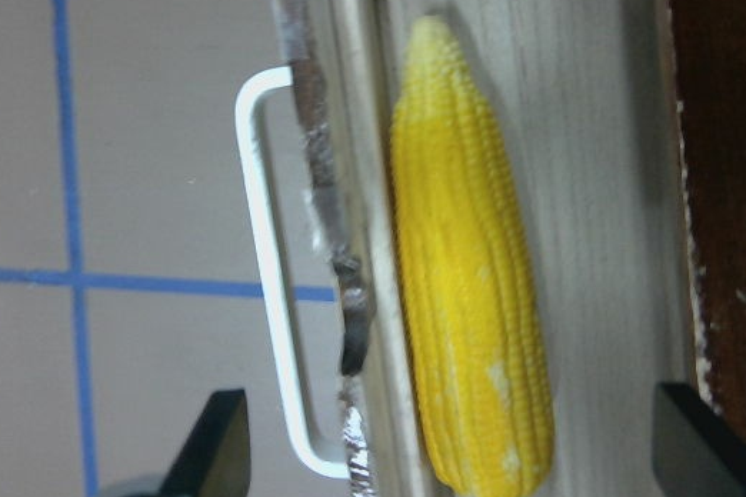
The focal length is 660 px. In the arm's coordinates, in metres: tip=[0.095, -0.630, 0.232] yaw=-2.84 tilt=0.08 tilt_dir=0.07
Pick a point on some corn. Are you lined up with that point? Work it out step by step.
Corn: pixel (478, 350)
Going straight down, the gripper lands at: (447, 306)
Offset right in the image: about 0.011 m
Offset up in the image: about -0.016 m
Image right, in the arm's axes = (cos(yaw), sin(yaw)) = (cos(-2.84), sin(-2.84)) = (-0.955, -0.297)
Image up, in the arm's axes = (-sin(yaw), cos(yaw)) = (0.297, -0.955)
Move = offset right * image right + offset up * image up = 0.011 * (-0.955, -0.297) + (-0.016) * (0.297, -0.955) = (-0.015, 0.012) m
New position = tip + move = (0.095, -0.630) + (-0.015, 0.012) = (0.080, -0.618) m
Length of the move = sqrt((-0.015)^2 + 0.012^2) = 0.019 m
Lined up (within 0.02 m)? 0.019 < 0.02, so yes
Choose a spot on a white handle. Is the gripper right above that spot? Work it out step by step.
White handle: pixel (290, 372)
Going straight down, the gripper lands at: (447, 306)
Offset right in the image: about -0.063 m
Offset up in the image: about -0.036 m
Image right, in the arm's axes = (cos(yaw), sin(yaw)) = (cos(-2.84), sin(-2.84)) = (-0.955, -0.297)
Image up, in the arm's axes = (-sin(yaw), cos(yaw)) = (0.297, -0.955)
Move = offset right * image right + offset up * image up = -0.063 * (-0.955, -0.297) + (-0.036) * (0.297, -0.955) = (0.049, 0.053) m
New position = tip + move = (0.095, -0.630) + (0.049, 0.053) = (0.144, -0.577) m
Length of the move = sqrt(0.049^2 + 0.053^2) = 0.072 m
Lined up (within 0.02 m)? 0.072 >= 0.02, so no
